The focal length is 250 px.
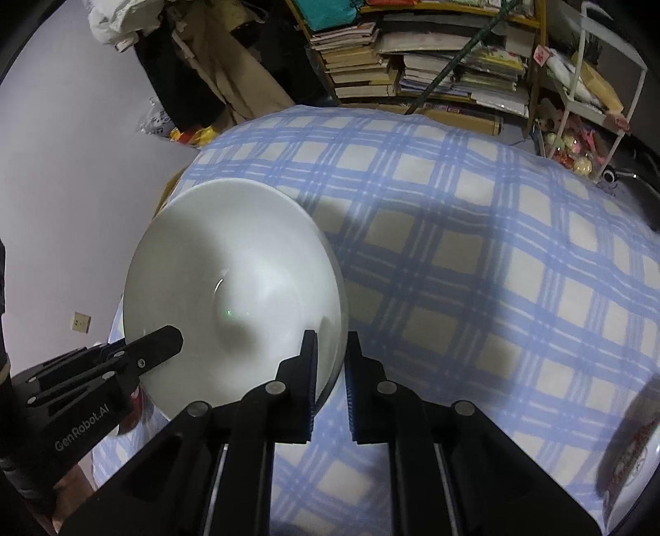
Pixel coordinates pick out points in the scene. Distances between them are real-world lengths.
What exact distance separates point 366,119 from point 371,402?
253mm

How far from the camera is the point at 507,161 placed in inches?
6.22

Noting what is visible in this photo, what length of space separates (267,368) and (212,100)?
2.955ft

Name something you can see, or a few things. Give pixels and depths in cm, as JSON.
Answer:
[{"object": "bowl", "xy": [231, 289], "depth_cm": 16.4}]

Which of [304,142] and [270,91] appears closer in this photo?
[304,142]

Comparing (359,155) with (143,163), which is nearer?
(359,155)

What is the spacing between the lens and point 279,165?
0.760 ft

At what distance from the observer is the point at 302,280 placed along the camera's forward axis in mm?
144

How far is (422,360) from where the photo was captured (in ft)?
0.439

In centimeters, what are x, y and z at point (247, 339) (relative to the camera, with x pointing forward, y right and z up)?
(15.9, -5.4, -4.4)

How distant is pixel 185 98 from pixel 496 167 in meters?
0.896

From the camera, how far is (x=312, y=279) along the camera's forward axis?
13.6 centimetres

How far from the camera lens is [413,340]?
140 millimetres

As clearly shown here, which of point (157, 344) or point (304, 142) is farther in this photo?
point (304, 142)

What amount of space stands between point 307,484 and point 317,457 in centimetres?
2.6

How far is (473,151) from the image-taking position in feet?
0.560

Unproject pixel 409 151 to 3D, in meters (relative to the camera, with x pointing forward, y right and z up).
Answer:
(0.186, 0.067, 0.101)

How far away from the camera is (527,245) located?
0.130 metres
